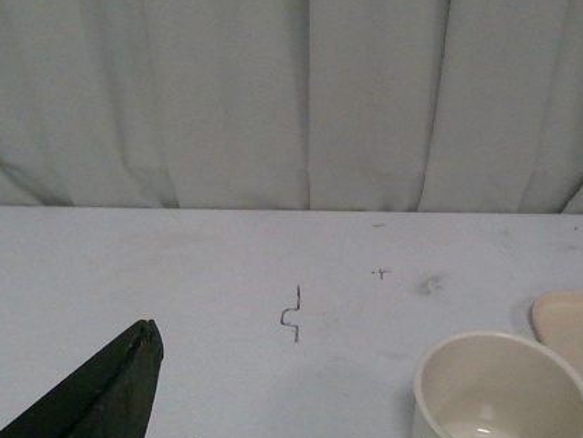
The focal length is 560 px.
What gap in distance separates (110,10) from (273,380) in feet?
1.091

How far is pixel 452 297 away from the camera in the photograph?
0.485 meters

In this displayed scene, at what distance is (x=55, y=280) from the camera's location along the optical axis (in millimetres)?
526

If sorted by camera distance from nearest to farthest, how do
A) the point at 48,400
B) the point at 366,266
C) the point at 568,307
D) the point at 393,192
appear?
the point at 48,400, the point at 568,307, the point at 366,266, the point at 393,192

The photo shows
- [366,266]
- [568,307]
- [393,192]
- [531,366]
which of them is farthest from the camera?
[393,192]

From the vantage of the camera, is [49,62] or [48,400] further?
[49,62]

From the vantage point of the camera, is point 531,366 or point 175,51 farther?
point 175,51

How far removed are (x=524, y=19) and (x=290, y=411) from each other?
1.187 feet

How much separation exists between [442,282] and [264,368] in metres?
0.184

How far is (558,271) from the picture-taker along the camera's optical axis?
0.514m

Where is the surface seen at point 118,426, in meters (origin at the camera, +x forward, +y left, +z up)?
(0.086, 0.026, -0.031)

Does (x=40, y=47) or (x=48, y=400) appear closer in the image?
(x=48, y=400)

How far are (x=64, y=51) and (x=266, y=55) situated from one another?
0.175m

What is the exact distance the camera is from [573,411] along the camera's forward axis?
29.4 cm

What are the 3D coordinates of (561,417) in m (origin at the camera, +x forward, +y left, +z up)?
(0.309, -0.152, -0.112)

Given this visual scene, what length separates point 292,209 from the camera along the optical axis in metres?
0.607

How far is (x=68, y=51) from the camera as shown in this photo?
1.618ft

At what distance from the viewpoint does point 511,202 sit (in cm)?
58.1

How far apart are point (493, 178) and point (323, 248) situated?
187 millimetres

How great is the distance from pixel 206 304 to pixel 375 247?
0.175 metres

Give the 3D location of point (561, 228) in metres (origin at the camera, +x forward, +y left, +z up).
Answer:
(0.575, -0.285, -0.011)

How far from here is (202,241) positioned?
1.877ft

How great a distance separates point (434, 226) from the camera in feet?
1.917
